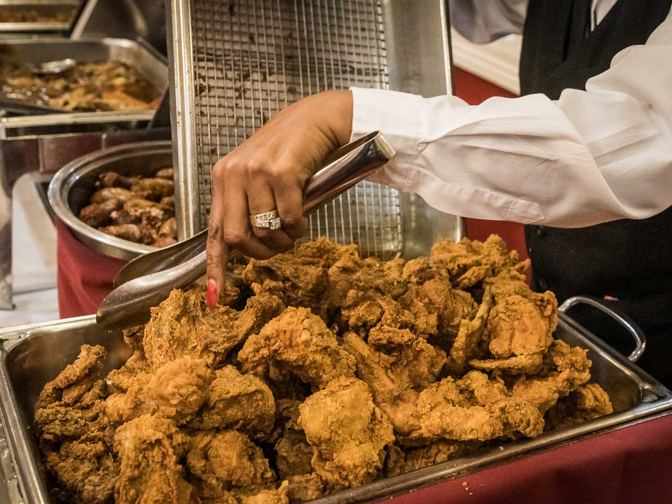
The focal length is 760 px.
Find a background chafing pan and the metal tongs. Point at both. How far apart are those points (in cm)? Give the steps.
Background chafing pan: pixel (82, 189), depth ~ 94.5 cm
Metal tongs: pixel (191, 251), depth ~ 59.9 cm
Difference across the image ~ 21.4 cm
Depth difference = 94.5 - 59.9 = 34.6 cm
Straight-line distance = sqrt(difference across the image**2 + depth difference**2) = sqrt(21.4**2 + 34.6**2) = 40.7 cm
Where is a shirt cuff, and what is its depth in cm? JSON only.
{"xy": [392, 127], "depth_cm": 57.4}
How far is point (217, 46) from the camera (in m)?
0.692
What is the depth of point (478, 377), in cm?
58.6
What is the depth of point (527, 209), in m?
0.594
